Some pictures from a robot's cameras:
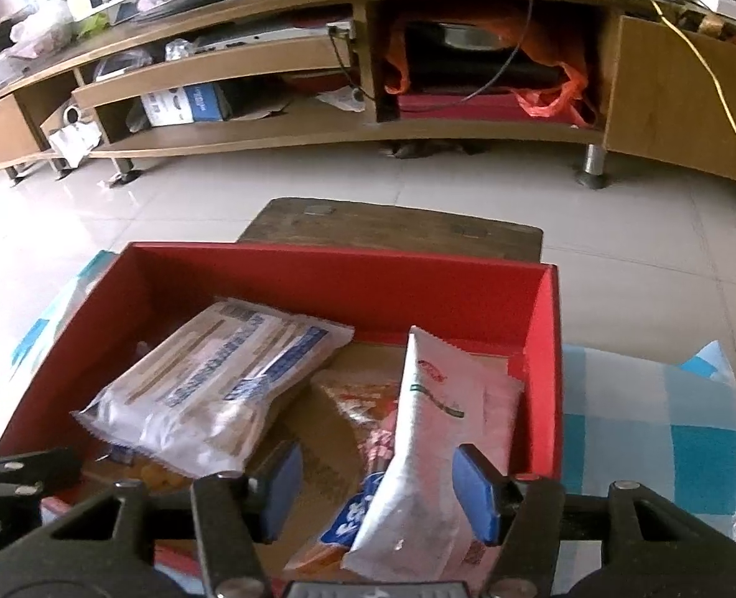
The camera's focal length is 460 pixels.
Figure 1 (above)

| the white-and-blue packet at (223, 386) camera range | 22.8 cm |
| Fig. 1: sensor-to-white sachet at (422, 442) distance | 19.8 cm |
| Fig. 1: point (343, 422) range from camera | 24.5 cm |
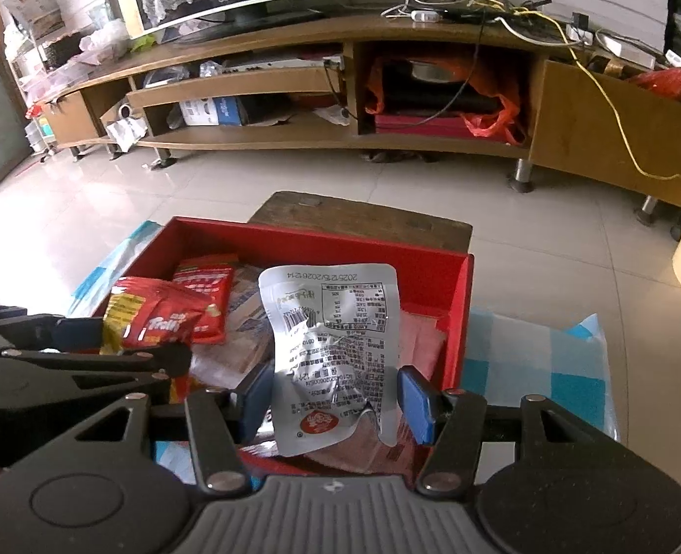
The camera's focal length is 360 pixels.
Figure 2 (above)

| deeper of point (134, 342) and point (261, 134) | point (261, 134) |
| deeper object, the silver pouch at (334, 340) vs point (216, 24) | point (216, 24) |
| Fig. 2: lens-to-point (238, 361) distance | 23.7 cm |
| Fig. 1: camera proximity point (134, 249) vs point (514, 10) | point (134, 249) |
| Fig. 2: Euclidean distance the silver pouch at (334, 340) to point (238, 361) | 12.2 cm |
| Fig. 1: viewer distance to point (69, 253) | 93.3 cm |
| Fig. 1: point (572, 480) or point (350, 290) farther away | point (350, 290) |
